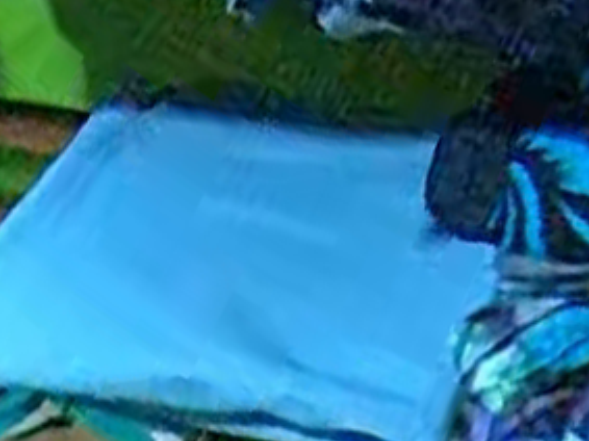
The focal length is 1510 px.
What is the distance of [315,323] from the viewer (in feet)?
2.402

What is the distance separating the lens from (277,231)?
0.803 m

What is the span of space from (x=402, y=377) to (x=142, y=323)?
0.415ft

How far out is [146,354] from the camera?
28.70 inches

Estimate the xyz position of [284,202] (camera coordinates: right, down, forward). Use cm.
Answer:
(-0.6, -1.0, 82.4)

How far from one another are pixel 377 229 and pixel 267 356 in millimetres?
95

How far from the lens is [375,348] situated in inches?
27.94

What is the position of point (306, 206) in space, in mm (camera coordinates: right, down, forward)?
(6, -7, 815)

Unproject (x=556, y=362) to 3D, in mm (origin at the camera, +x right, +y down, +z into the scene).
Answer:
(101, 55, 606)

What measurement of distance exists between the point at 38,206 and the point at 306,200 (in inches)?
5.91

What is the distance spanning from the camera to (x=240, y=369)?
2.358 feet

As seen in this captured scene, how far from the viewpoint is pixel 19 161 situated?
1076 mm

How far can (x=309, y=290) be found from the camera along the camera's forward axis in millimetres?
755

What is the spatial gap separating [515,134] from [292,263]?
212 millimetres

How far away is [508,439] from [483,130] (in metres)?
0.123

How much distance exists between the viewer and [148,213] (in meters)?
0.821

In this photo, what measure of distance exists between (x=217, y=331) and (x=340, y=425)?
0.254 ft

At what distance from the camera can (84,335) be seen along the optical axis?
2.430ft
